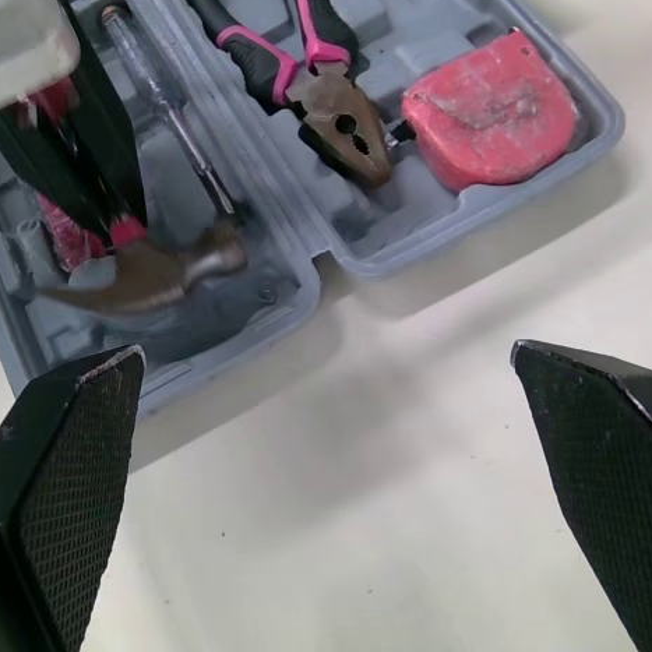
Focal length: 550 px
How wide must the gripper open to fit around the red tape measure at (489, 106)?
58 mm.
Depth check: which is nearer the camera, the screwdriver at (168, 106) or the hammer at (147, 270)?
The hammer.
